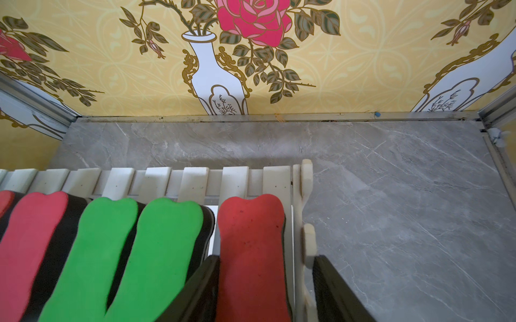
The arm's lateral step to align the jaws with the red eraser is 0.7 cm left.
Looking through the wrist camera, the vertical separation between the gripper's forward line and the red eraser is 1.2 cm up.
